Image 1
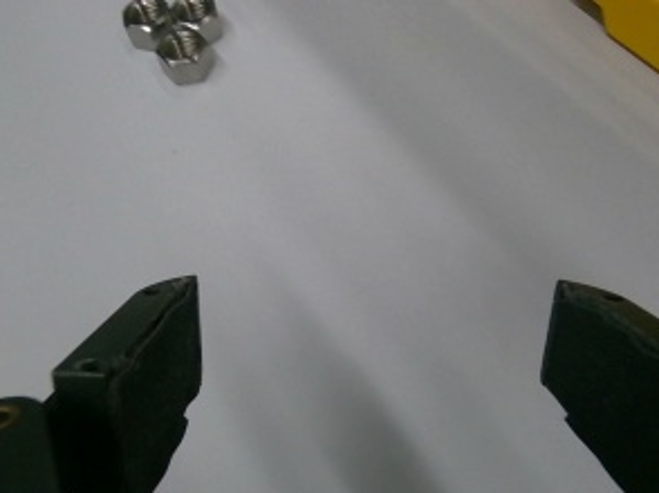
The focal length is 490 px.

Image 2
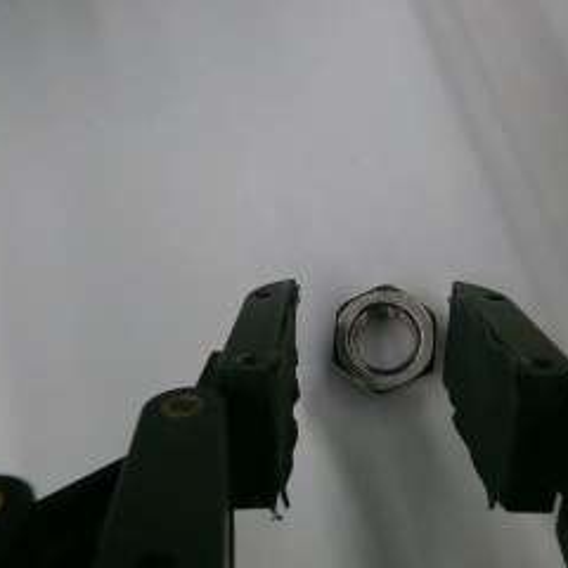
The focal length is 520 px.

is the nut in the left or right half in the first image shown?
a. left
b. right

a. left

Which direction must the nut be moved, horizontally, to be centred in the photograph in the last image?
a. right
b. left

b. left

